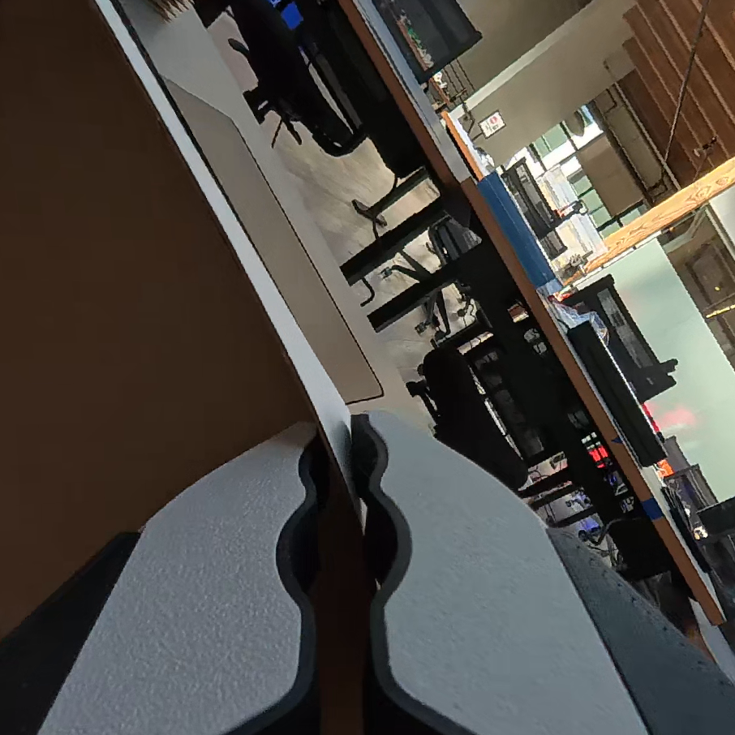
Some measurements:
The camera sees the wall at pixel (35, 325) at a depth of 15.4 centimetres.
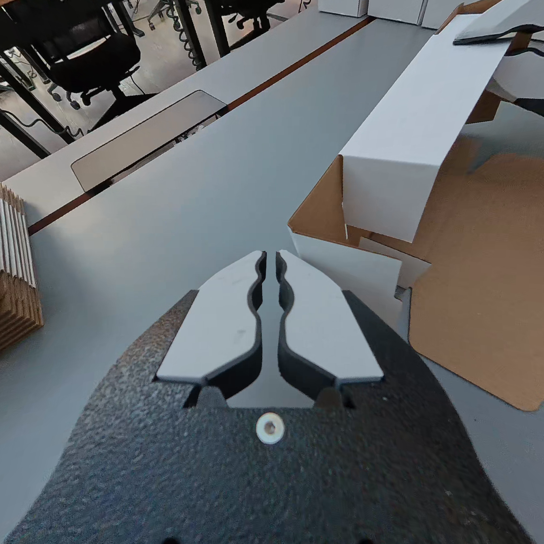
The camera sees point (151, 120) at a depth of 38.9 centimetres.
